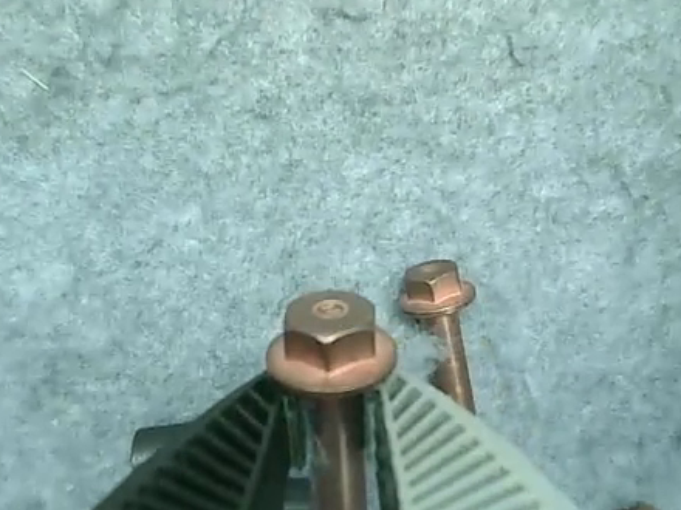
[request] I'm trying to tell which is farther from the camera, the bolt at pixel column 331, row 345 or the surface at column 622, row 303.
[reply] surface at column 622, row 303
